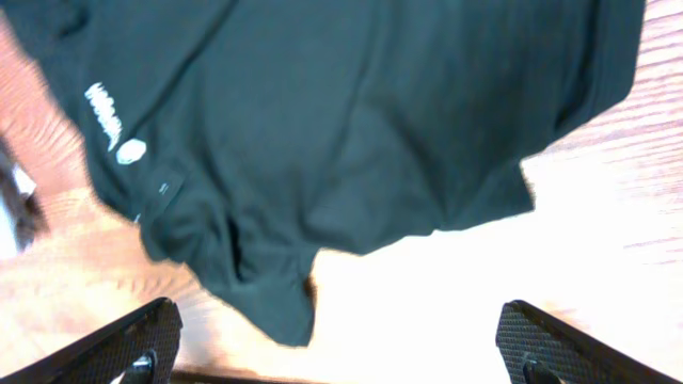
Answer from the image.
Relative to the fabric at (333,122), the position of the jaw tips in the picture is lower.
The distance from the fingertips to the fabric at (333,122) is 0.23 meters.
